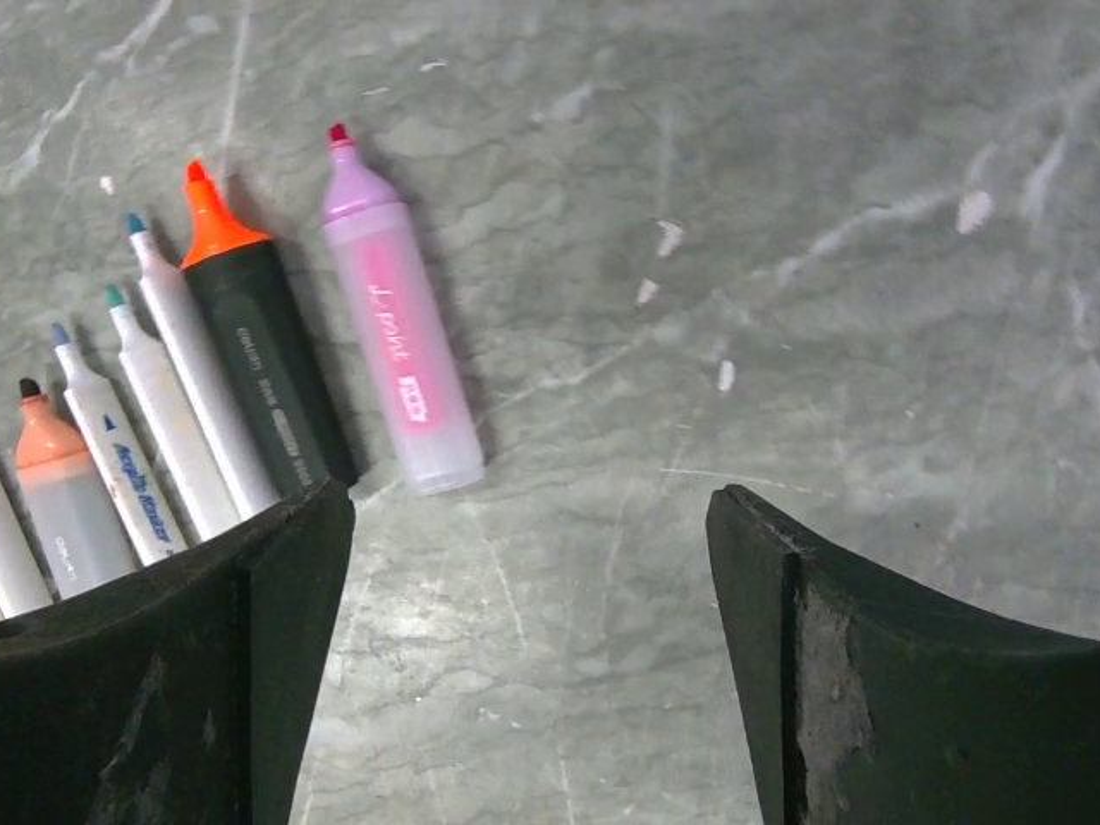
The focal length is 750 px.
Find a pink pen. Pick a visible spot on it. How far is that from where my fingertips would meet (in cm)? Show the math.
Where the fingertips would meet: pixel (529, 502), depth ≈ 14.9 cm
Pink pen: pixel (365, 213), depth ≈ 19.5 cm
Forward = object depth − fingertip depth = 19.5 − 14.9 = 4.6 cm
Right of the fingertips ≈ -4.5 cm
Down from the fingertips ≈ -7.0 cm
Distance = √(forward² + right² + down²) = √(4.6² + (-4.5)² + (-7.0)²) = 9.5 cm
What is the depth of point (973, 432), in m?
0.200
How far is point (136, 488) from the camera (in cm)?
22.4
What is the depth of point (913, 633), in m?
0.070
